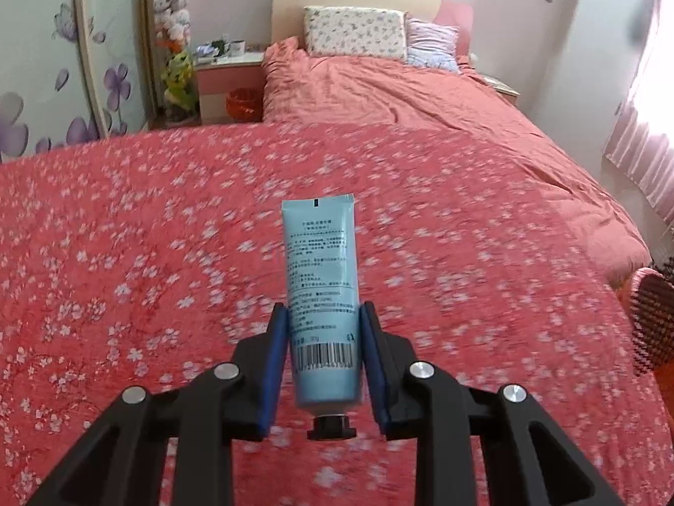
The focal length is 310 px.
[INFO] far object the nightstand at pixel <221, 76> vs the red floral bedspread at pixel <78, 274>: The nightstand.
[INFO] the nightstand at pixel <221, 76>–the light-blue tube at pixel <320, 226> distance: 182 cm.
